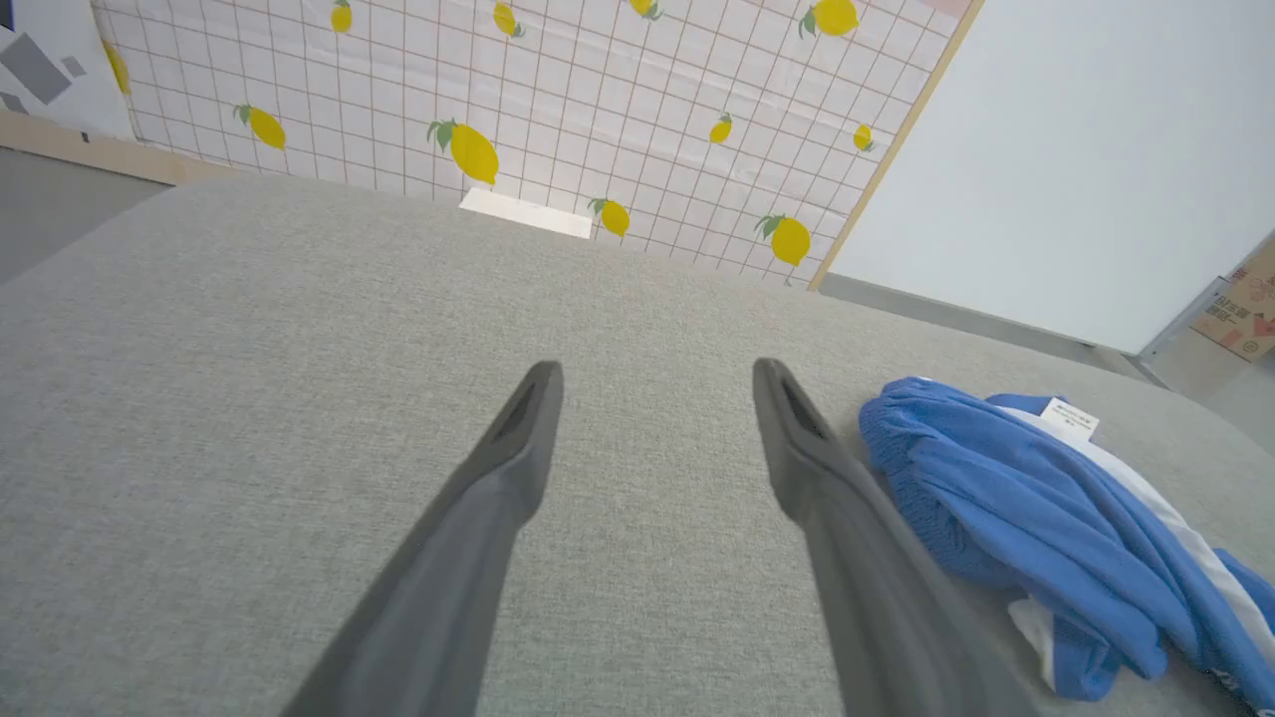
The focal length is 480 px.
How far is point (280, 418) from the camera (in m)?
0.195
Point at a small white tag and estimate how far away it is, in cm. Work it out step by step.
Location: (1060, 411)
Endpoints: (1046, 406), (1094, 431)
Apparent span = √((1094 - 1046)² + (431 - 406)²) = 54 px
Physical span ≈ 2.9 cm
Distance from the camera = focal length × physical span / apparent span = 480 × 2.9 / 54 = 25.8 cm
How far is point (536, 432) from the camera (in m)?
0.089
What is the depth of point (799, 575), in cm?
20.0
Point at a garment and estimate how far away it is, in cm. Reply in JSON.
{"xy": [1029, 524], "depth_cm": 18.4}
